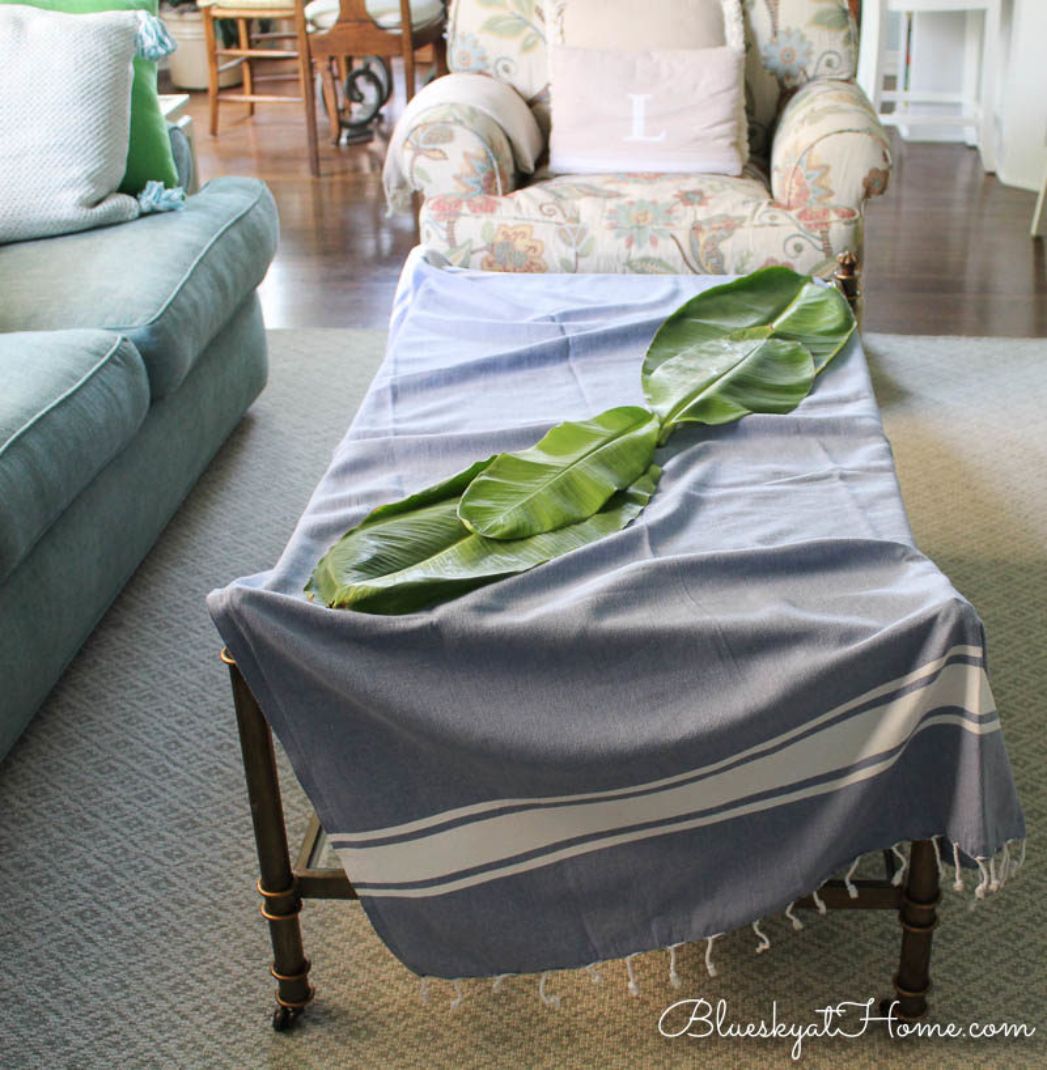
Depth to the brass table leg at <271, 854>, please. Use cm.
about 192 cm
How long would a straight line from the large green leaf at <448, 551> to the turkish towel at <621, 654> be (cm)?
about 23 cm
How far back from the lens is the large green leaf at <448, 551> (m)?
about 1.92 m
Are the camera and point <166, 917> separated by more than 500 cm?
no
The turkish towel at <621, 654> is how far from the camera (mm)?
about 1793 mm
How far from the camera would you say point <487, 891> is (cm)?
about 185 cm
